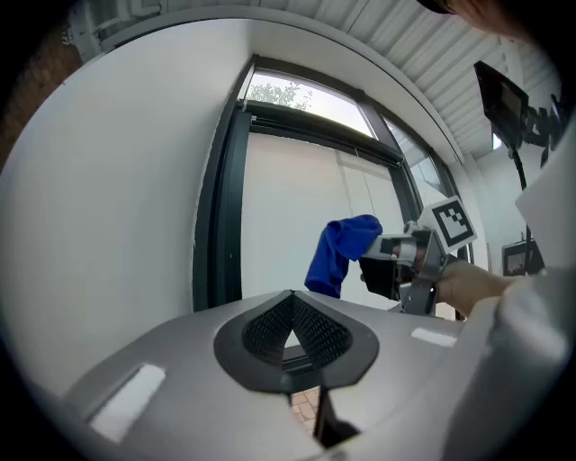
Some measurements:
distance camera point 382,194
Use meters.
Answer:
0.592 m
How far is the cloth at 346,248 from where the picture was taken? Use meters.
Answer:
0.157 m
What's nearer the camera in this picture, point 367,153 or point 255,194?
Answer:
point 255,194
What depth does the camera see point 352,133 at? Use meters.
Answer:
0.480 m
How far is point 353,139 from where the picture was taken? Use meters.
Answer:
0.496 m
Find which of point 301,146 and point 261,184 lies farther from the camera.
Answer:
point 301,146
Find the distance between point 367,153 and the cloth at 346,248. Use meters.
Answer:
0.640 m
